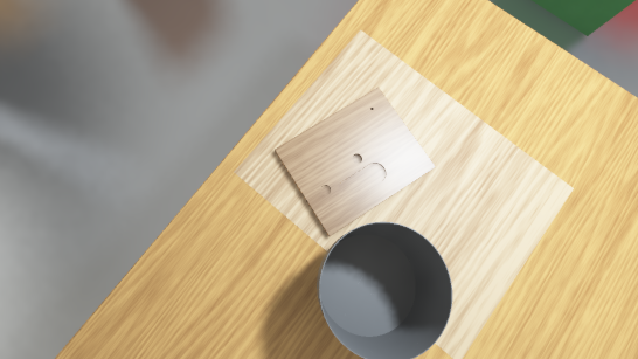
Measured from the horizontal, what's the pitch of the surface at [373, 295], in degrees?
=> 0°
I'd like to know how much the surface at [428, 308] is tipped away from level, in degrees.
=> 87°
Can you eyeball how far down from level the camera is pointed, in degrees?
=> 79°
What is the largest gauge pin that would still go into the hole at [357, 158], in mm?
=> 15 mm
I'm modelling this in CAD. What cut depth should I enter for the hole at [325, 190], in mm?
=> 5 mm
